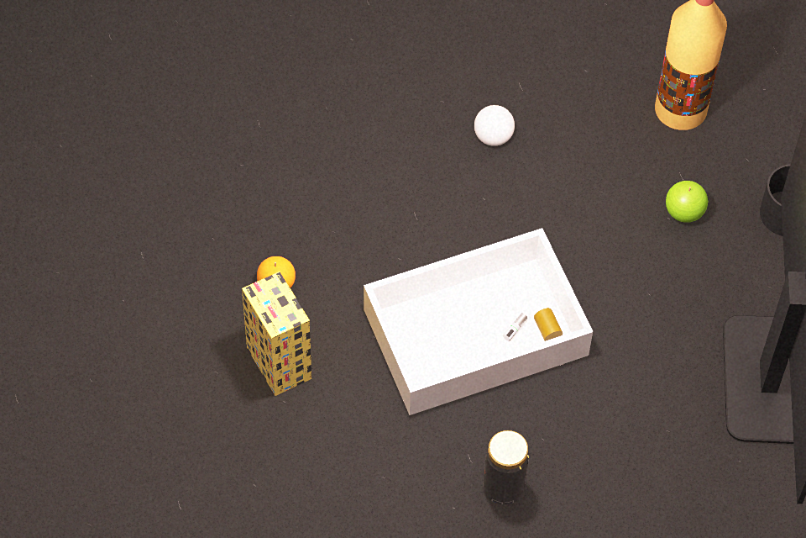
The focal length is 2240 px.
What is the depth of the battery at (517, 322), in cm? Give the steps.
True size ≈ 5.3 cm
Edge pixels: (505, 339), (525, 314)
Size in the image = √((525 − 505)² + (339 − 314)²) = 32 px
Depth = focal length × true size / size in the image = 2240 × 5.3 / 32 = 371.0 cm
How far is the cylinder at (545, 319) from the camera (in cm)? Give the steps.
True size ≈ 5.0 cm
Edge pixels: (540, 309), (554, 337)
Size in the image = √((554 − 540)² + (337 − 309)²) = 31 px
Depth = focal length × true size / size in the image = 2240 × 5.0 / 31 = 361.3 cm
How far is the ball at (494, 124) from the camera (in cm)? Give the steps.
True size ≈ 6.4 cm
Edge pixels: (480, 139), (508, 111)
Size in the image = √((508 − 480)² + (139 − 111)²) = 40 px
Depth = focal length × true size / size in the image = 2240 × 6.4 / 40 = 358.4 cm
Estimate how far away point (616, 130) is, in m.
3.72
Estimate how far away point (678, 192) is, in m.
3.58
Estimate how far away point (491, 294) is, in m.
3.55
